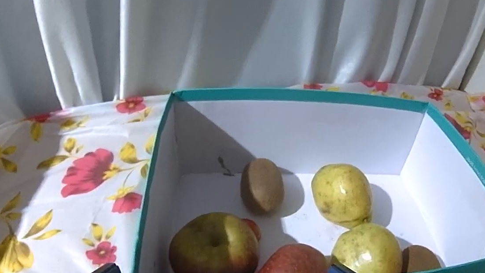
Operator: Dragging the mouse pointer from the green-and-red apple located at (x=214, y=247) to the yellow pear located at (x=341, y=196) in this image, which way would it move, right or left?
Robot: Right
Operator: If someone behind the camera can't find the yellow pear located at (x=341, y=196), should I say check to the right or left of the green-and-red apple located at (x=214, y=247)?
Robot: Right
